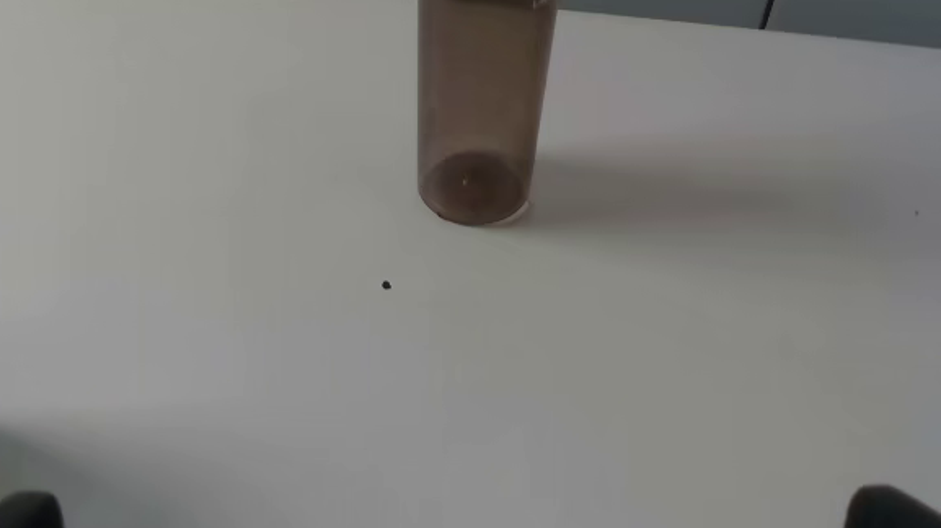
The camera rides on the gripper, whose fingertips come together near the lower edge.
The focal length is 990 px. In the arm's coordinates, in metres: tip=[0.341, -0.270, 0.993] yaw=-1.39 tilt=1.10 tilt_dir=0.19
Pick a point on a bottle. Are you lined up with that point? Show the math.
Bottle: pixel (472, 140)
Where the gripper would land if lowered straight down: below the picture
Offset right in the picture ≈ 0.032 m
Offset up in the picture ≈ 0.325 m
Picture right, in the arm's axes = (cos(yaw), sin(yaw)) = (cos(-1.39), sin(-1.39)) = (0.180, -0.984)
Picture up, in the arm's axes = (-sin(yaw), cos(yaw)) = (0.984, 0.180)
Move = offset right × picture right + offset up × picture up = 0.032 × (0.180, -0.984) + 0.325 × (0.984, 0.180) = (0.326, 0.027) m
Goal = tip + move = (0.341, -0.270) + (0.326, 0.027) = (0.667, -0.243) m
Distance to move = √(0.326² + 0.027²) = 0.327 m
Lined up (within 0.02 m)? 0.327 ≥ 0.02, so no
